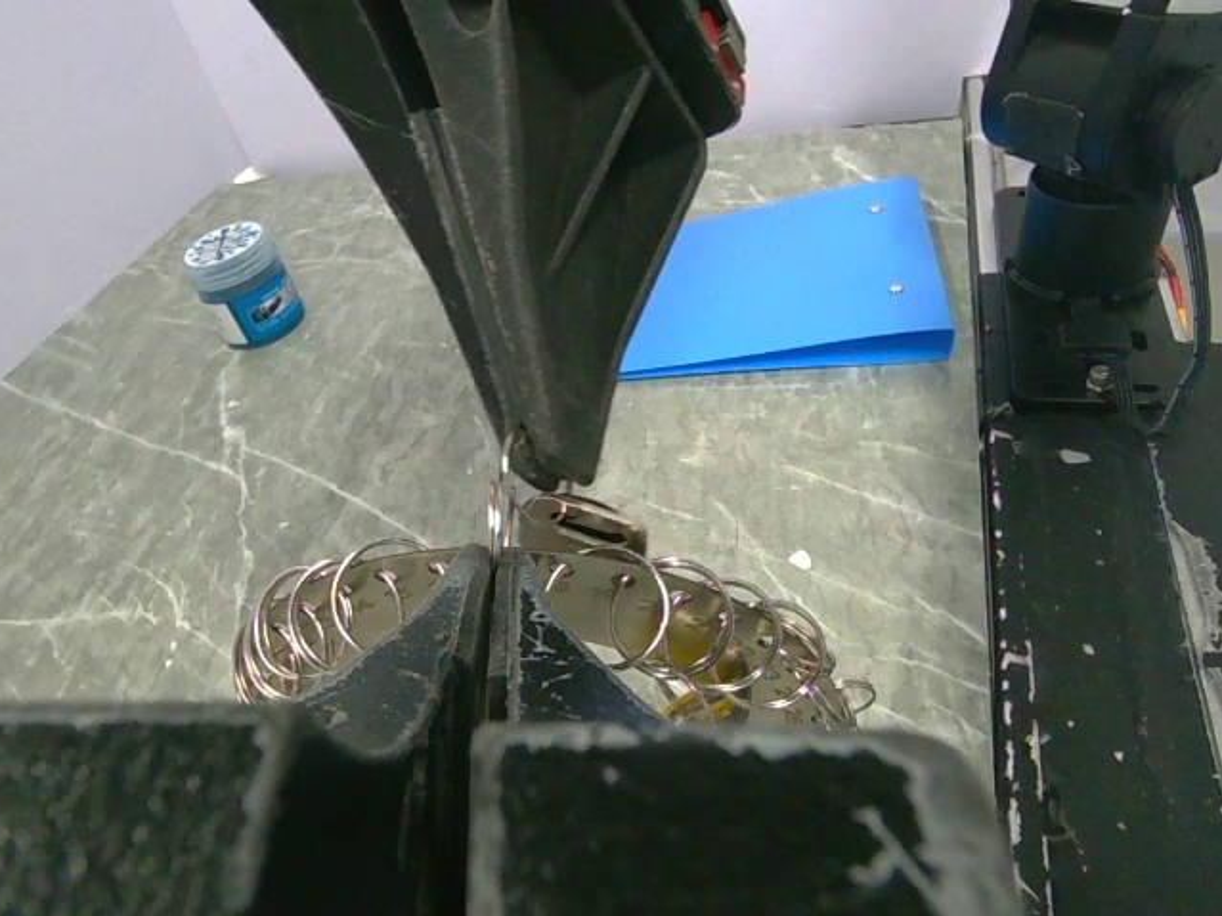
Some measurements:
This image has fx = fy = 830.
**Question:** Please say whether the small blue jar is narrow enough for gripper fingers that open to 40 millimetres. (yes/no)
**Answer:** no

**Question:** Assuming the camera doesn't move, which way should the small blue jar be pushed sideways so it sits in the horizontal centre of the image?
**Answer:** right

